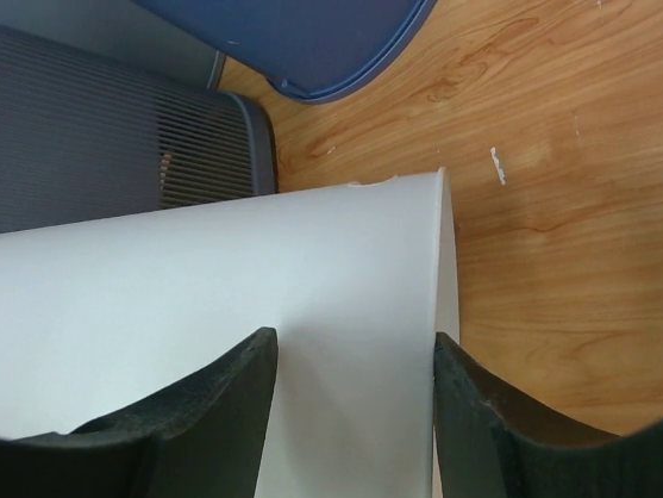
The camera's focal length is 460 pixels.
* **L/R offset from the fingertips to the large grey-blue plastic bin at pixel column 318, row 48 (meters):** left by 0.032
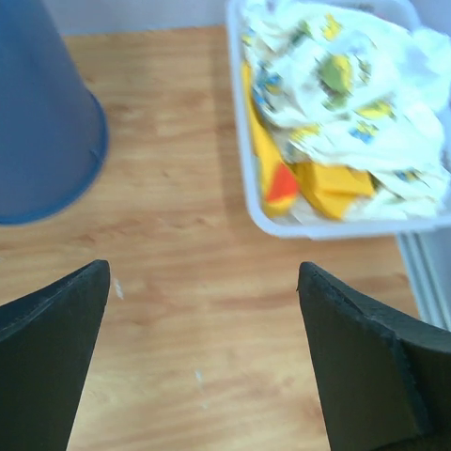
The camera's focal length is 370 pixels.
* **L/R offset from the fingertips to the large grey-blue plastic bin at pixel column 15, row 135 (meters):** left by 0.187
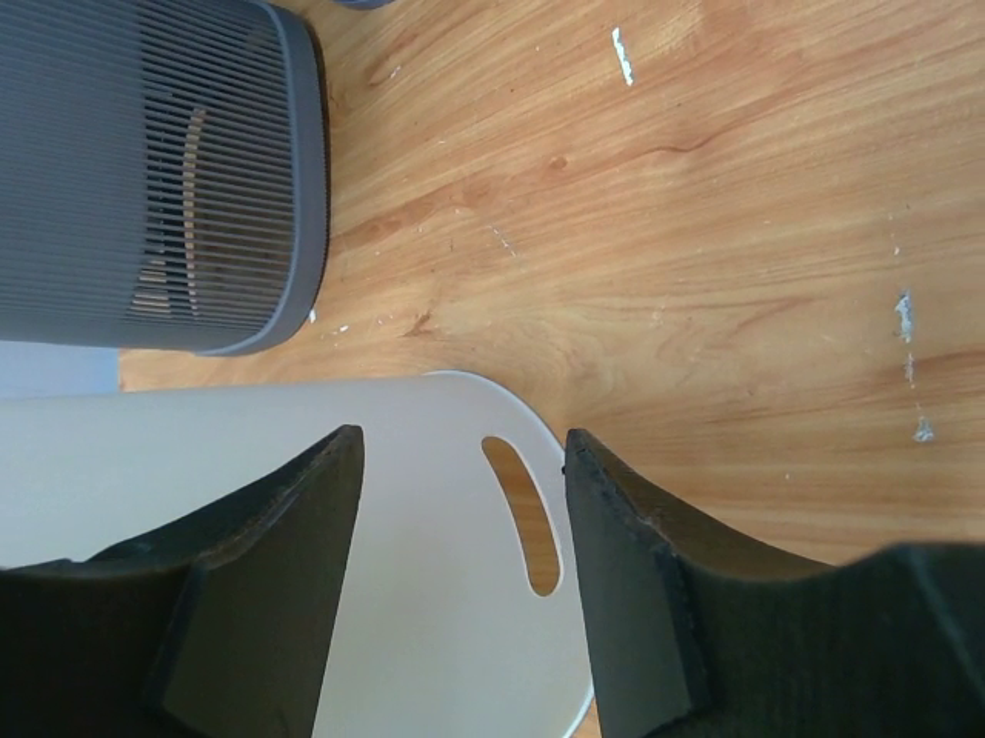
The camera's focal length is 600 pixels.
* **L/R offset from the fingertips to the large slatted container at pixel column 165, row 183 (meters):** left by 0.170
